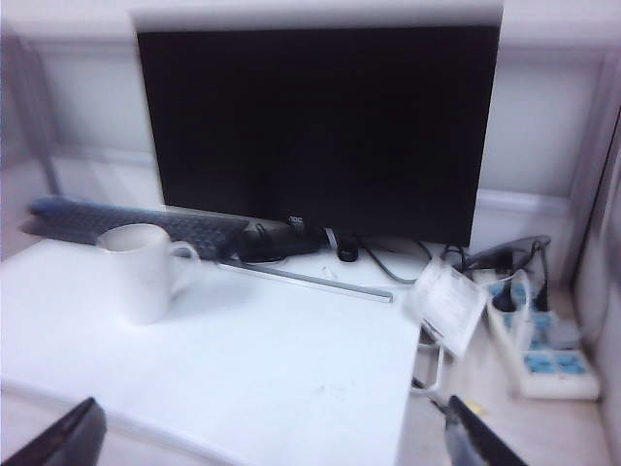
> dist the surface at (395, 343) to the surface at (182, 349)? (in millimeters) No need to be exact. Answer in a sentence.
I get 281 millimetres.
> Depth of the surface at (70, 85) minus depth of the surface at (399, 121)? (in millimeters) No need to be exact. Tell me briefly.
Looks like 431 millimetres.
> I need to know if the surface at (600, 227) is closer than 1500 millimetres to the camera. (Y/N)
Y
